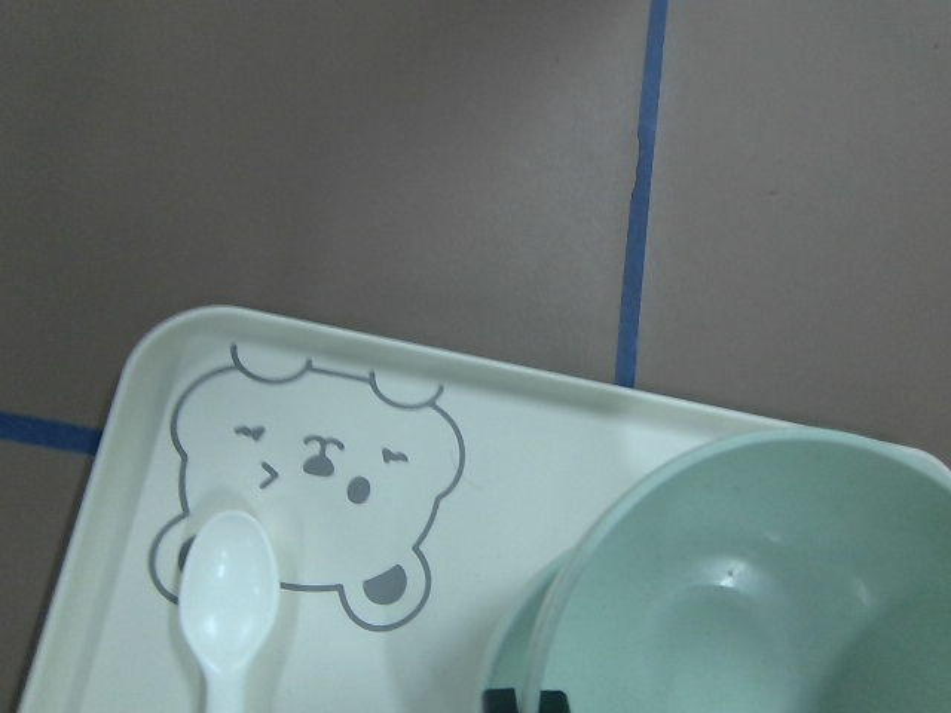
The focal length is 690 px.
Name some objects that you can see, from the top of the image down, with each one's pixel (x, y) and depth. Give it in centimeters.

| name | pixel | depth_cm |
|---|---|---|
| white bear tray | [407, 496] | 27.4 |
| white plastic spoon | [254, 545] | 25.1 |

